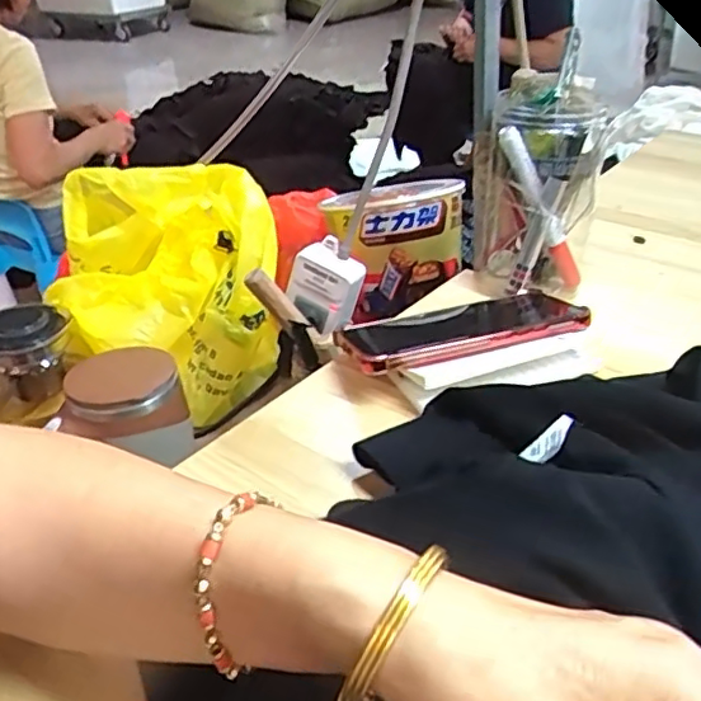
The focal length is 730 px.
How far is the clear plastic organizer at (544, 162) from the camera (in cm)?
57.4
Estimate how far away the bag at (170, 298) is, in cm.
72.2
